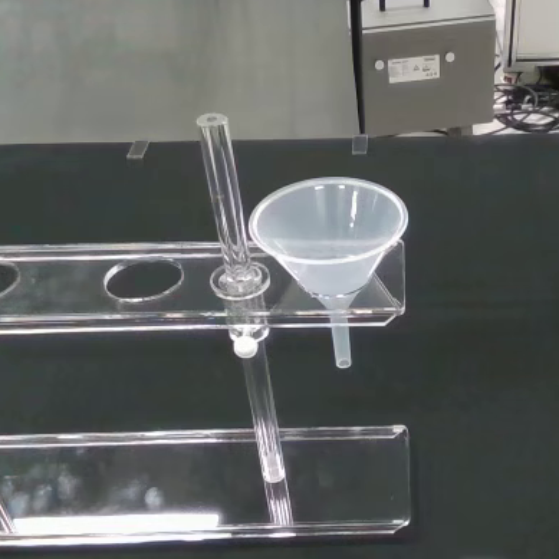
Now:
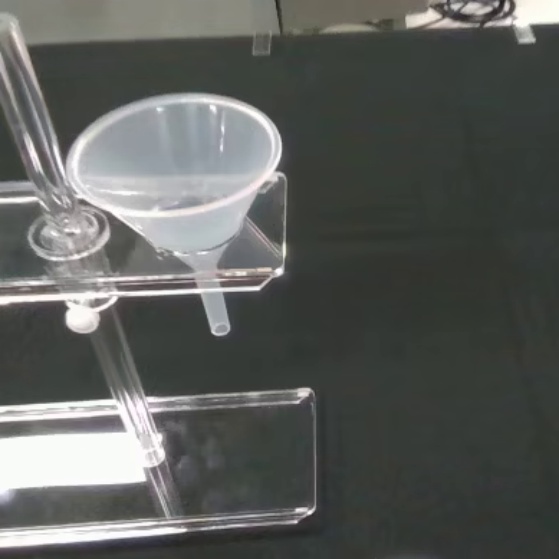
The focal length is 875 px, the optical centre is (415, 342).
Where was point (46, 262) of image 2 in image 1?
[223, 300]
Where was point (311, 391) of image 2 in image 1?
[404, 428]
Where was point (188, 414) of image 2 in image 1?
[303, 443]
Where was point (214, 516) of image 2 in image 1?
[325, 524]
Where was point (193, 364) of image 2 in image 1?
[305, 403]
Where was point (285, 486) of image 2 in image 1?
[383, 502]
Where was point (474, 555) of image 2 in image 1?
out of view
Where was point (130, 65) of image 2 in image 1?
[249, 162]
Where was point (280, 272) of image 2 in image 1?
[403, 311]
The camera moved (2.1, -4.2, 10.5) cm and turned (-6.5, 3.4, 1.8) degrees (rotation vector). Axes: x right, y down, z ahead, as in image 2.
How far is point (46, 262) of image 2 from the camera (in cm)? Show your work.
Same point in image 1: (223, 300)
Lens distortion: small
With the camera's turn undone = (223, 300) rotated by (6.5, -3.4, -1.8) degrees = (162, 205)
Shift in x = 162 − 46 = 116 px
Pixels from centre = 162 − 415 = -253 px
Depth = (focal length × move right − pixels from centre × move ahead) / shift = (875 × 2.1 − (-253) × 10.5) / 116 = (1837.5 − (-2656.5)) / 116 = 4494 / 116 = 38.7 cm
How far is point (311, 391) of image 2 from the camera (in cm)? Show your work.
Same point in image 1: (404, 428)
Lens distortion: small
With the camera's turn undone = (404, 428) rotated by (6.5, -3.4, -1.8) degrees = (353, 330)
Shift in y = 330 − 391 = -61 px
Pixels from centre = 330 − 342 = -12 px
Depth = (focal length × move down − pixels from centre × move ahead) / shift = (875 × (-4.2) − (-12) × 10.5) / (-61) = (-3675 − (-126)) / (-61) = -3549 / (-61) = 58.2 cm
